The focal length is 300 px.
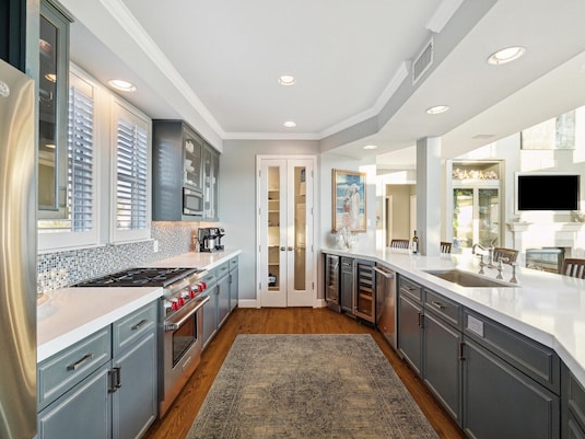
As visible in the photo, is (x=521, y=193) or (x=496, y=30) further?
(x=521, y=193)

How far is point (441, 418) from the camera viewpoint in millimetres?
1961

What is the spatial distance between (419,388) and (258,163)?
3492mm

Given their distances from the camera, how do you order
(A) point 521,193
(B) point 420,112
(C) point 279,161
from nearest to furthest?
(B) point 420,112 < (C) point 279,161 < (A) point 521,193

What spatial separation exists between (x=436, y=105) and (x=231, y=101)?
2.13 metres

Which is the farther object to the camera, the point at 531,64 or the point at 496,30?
the point at 531,64

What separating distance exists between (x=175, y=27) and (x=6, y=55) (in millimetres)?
1376

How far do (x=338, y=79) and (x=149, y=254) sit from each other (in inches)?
97.6

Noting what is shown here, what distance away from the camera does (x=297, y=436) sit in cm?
180

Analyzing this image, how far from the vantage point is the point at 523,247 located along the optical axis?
6.56 meters

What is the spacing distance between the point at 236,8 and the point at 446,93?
5.34 feet

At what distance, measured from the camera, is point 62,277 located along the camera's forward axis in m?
1.86

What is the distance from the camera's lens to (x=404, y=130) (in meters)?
3.39

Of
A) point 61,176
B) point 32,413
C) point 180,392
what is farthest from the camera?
point 180,392

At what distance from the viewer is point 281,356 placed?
2.86 m

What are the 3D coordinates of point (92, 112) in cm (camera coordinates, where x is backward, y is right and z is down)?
(-209, -138, -74)

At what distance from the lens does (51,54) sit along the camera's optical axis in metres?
1.42

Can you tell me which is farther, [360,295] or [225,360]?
[360,295]

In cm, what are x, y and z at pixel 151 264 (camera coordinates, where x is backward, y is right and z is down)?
(-292, -138, 44)

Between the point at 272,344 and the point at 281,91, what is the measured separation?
2652 mm

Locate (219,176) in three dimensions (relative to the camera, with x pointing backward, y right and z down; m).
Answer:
(-4.54, -1.11, -0.64)

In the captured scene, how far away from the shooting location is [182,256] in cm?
359

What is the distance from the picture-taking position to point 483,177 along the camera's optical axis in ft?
22.5
